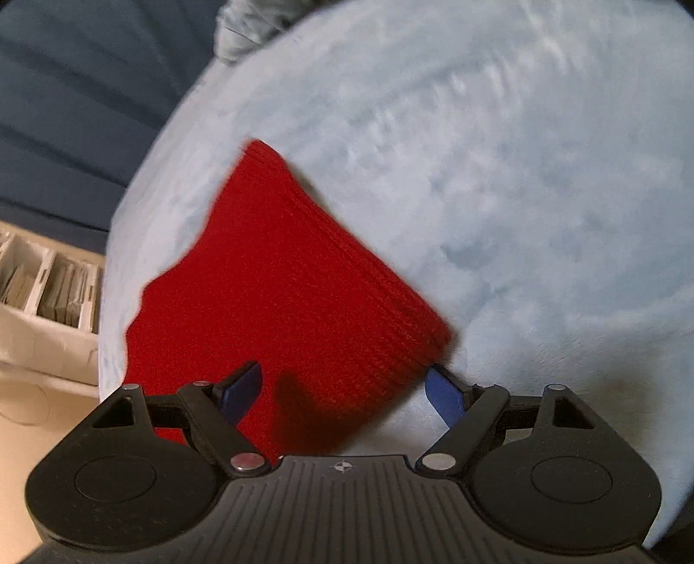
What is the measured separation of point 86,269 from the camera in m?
1.074

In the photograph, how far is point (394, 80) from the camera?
0.245 meters

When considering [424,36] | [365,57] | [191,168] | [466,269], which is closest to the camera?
[466,269]

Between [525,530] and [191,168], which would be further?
[191,168]

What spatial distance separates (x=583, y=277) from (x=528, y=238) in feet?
0.114

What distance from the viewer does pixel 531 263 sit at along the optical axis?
0.138 m

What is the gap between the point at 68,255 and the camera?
102.8cm

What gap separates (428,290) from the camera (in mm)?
171

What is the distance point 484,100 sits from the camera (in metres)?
0.180

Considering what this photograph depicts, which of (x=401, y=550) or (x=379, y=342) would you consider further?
(x=379, y=342)

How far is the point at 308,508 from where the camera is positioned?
1.79 inches

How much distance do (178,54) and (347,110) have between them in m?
1.104

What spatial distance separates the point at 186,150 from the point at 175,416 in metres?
0.719

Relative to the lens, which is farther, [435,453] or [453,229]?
[453,229]

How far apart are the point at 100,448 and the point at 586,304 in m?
0.176

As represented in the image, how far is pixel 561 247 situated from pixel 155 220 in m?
0.707

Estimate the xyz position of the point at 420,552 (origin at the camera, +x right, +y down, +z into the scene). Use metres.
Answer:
(0.011, 0.038, 0.035)

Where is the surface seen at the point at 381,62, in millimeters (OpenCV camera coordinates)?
(35, -231, 268)

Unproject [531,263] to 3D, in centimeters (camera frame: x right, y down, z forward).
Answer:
(8.9, -1.3, 13.8)

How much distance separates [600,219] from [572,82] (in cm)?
10.6

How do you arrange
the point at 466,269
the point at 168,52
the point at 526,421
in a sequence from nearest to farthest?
the point at 526,421 < the point at 466,269 < the point at 168,52

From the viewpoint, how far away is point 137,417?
0.066m

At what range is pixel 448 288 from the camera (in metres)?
0.163
